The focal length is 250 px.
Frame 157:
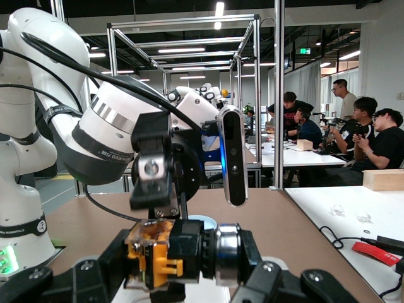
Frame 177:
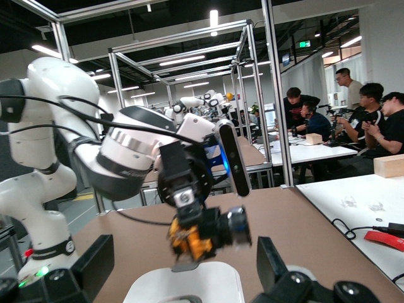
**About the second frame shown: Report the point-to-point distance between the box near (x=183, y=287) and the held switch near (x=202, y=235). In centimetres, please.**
24.8

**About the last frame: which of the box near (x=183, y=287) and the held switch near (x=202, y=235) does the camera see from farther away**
box

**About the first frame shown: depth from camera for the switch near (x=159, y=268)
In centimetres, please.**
12.8

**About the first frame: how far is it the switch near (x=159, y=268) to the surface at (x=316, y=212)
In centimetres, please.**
110.3

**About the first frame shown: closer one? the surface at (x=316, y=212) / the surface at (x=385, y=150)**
surface at (x=316, y=212)

